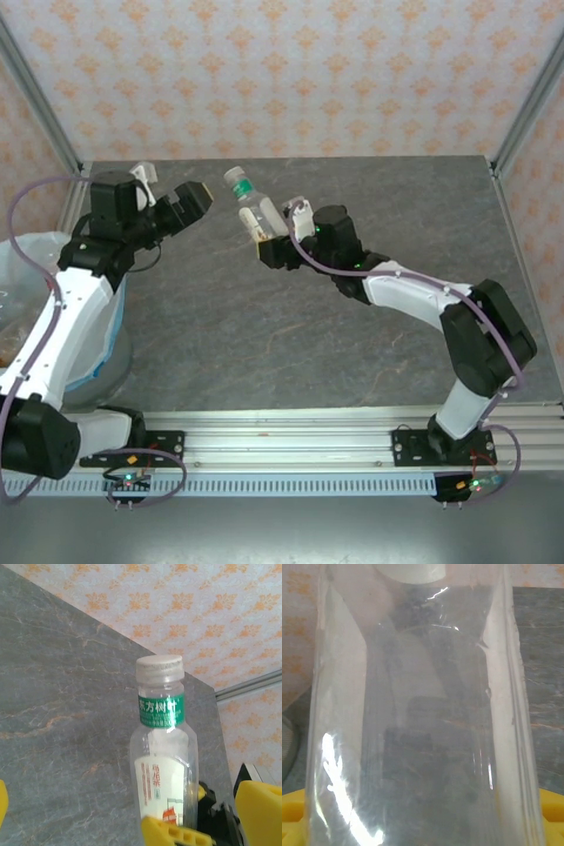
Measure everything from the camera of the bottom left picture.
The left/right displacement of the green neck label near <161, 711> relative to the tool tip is 3.3 cm right.
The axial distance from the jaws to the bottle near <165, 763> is 8.5 cm.
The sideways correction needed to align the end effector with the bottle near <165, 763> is 3.7 cm right.
